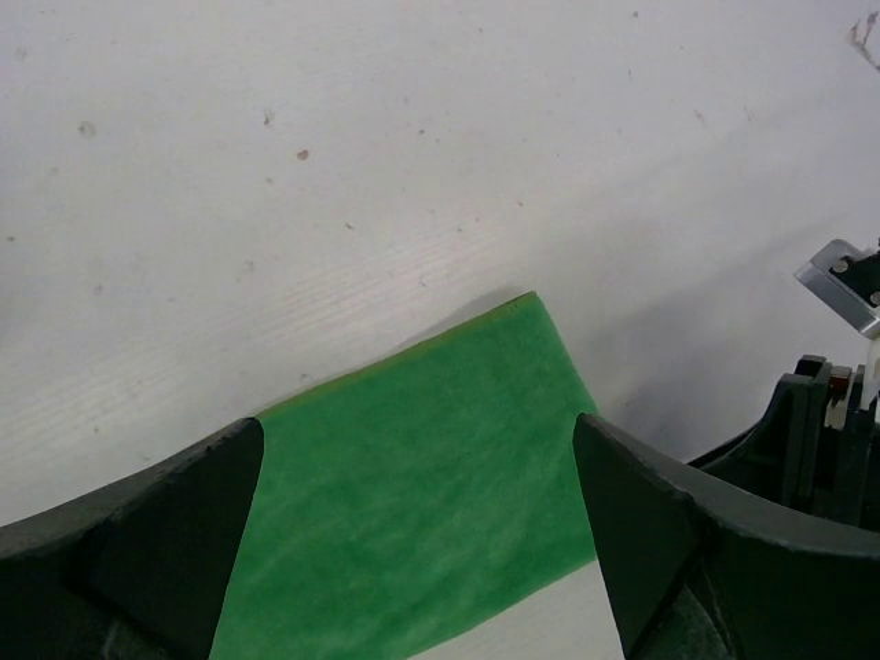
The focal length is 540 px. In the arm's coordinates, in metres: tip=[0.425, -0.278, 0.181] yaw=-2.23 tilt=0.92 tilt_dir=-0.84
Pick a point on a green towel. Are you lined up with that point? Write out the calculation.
Green towel: pixel (420, 505)
Where the gripper would land, going straight down: (363, 394)
Error right in the image ≈ 0.033 m
Error up in the image ≈ -0.064 m
Image right, in the arm's axes = (cos(yaw), sin(yaw)) = (cos(-2.23), sin(-2.23)) = (-0.612, -0.790)
Image up, in the arm's axes = (-sin(yaw), cos(yaw)) = (0.790, -0.612)
Move = error right · image right + error up · image up = 0.033 · (-0.612, -0.790) + (-0.064) · (0.790, -0.612) = (-0.071, 0.013) m
New position = tip + move = (0.425, -0.278) + (-0.071, 0.013) = (0.354, -0.265) m
Length of the move = √((-0.071)² + 0.013²) = 0.072 m
Lined up (within 0.02 m)? 0.072 ≥ 0.02, so no
